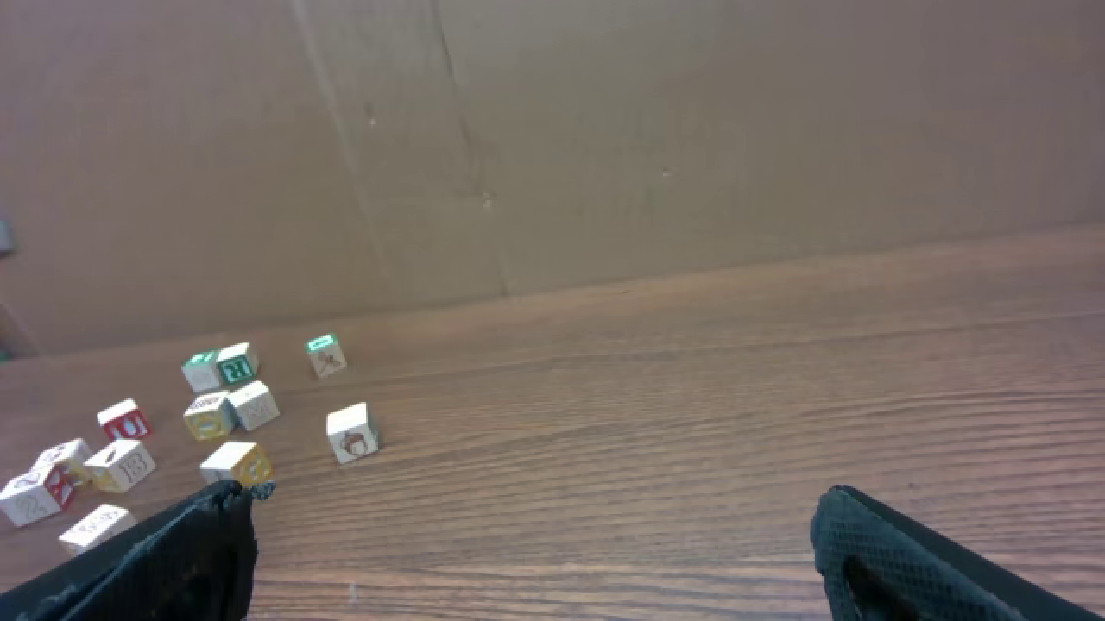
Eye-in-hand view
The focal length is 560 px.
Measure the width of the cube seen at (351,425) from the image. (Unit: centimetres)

3.6 centimeters

